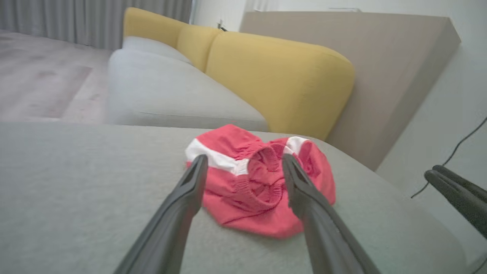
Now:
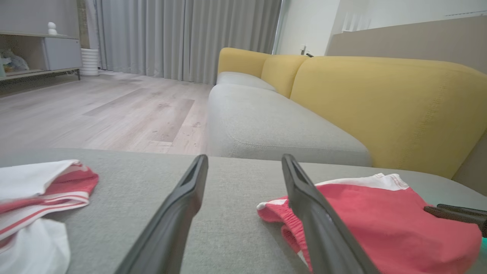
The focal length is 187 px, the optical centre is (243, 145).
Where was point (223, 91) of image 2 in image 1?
[125, 57]
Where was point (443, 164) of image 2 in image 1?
[318, 129]
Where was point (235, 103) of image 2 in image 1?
[137, 71]
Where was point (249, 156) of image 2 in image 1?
[148, 125]
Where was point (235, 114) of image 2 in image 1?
[135, 82]
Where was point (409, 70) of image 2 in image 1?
[296, 51]
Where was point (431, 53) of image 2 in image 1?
[317, 39]
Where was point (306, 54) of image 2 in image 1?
[221, 28]
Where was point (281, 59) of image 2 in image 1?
[197, 30]
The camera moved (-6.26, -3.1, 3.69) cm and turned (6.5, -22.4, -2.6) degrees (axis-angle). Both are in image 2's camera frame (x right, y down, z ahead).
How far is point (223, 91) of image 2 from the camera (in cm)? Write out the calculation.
In image 1: (125, 57)
Lens distortion: small
Without the rotation = (125, 57) rotated by (-6.5, 22.4, 2.6) degrees = (216, 89)
Shift in x = 216 - 223 = -7 px, too small to triangulate
Depth by eye ≈ 116.3 cm
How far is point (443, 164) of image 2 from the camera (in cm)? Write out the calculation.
In image 1: (318, 129)
Lens distortion: too large to triangulate
Depth by eye ≈ 63.2 cm
